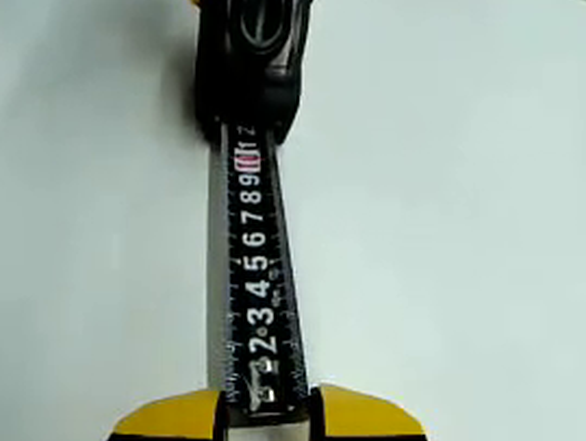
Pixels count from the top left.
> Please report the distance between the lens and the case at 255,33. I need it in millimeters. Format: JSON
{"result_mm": 173}
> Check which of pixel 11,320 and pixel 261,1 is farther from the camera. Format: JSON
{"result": "pixel 261,1"}
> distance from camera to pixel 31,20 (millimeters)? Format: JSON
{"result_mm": 267}
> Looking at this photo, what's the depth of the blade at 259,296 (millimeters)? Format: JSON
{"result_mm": 143}
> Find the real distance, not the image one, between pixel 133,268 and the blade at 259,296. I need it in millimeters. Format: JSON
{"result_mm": 49}
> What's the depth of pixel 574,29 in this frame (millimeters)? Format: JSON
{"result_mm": 432}
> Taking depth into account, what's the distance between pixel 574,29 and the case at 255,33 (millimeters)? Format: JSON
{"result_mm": 457}
